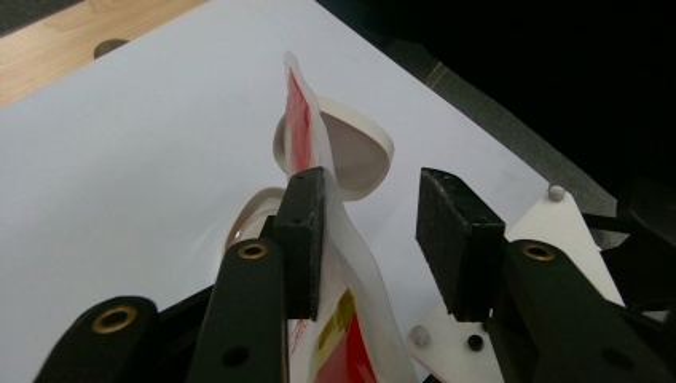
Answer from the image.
> So how far away from us is point (19, 308) in this picture (millimeters)?
257 mm
> Could you check which is nearer to the camera, point (235, 363) or point (362, 134)?
Point (235, 363)
> What's the straight distance from point (109, 153) over to point (515, 205) (millimeters)?
460 mm
> Who's farther from the camera here, point (605, 201) or point (515, 205)?
Point (605, 201)
> Tell me the distance between point (235, 363) and point (19, 308). Measure in millimeters.
310 mm
> I'd like to know the distance between point (362, 134) and point (605, 201). Measure in millimeters.
1655 mm
